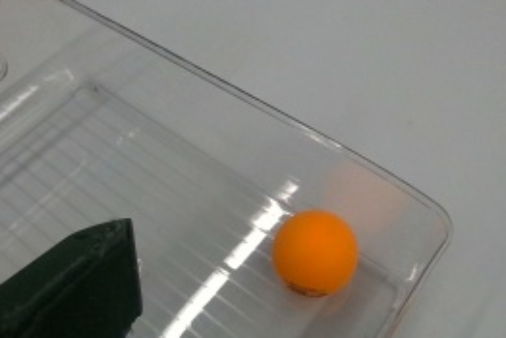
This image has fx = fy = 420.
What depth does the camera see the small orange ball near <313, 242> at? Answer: Roughly 18.5 cm.
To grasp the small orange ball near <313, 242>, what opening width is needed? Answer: Somewhere near 3.7 cm.
